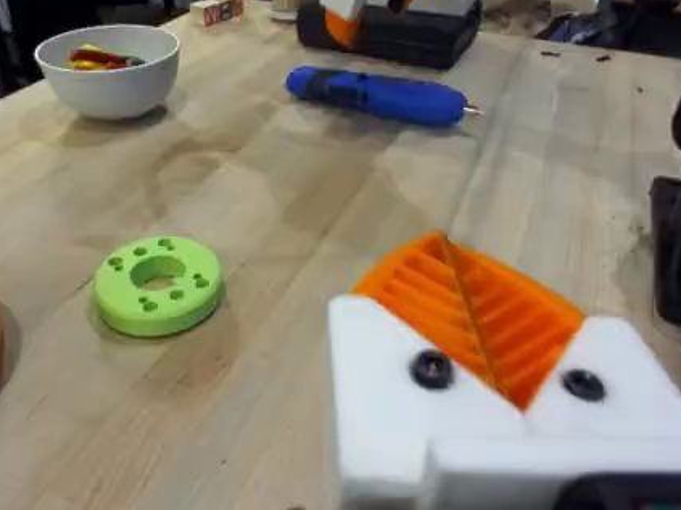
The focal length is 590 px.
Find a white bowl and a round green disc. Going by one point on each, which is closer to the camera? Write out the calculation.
White bowl: at (115, 94), depth ≈ 59.4 cm
Round green disc: at (156, 277), depth ≈ 42.9 cm
Depths: 42.9 < 59.4
Closer to the camera: round green disc
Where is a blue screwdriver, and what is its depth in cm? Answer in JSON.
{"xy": [419, 102], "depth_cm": 62.1}
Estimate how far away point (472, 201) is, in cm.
52.3
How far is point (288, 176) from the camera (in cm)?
55.6
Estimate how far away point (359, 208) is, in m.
0.512
